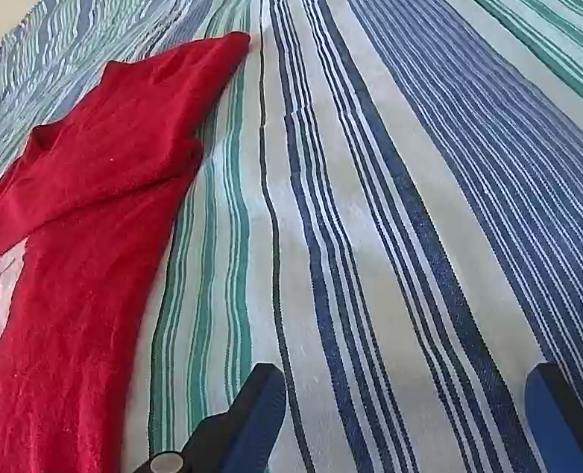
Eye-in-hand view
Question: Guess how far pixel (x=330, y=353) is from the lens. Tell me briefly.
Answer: I'd say 0.138 m.

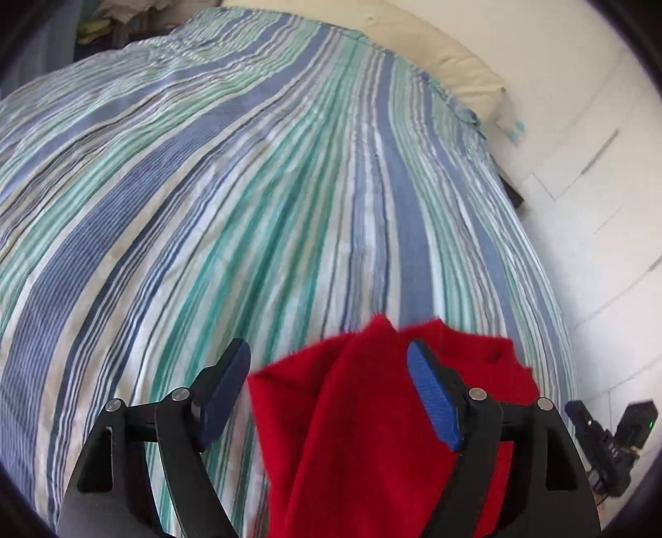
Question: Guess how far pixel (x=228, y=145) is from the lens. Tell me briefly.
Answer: I'd say 0.284 m.

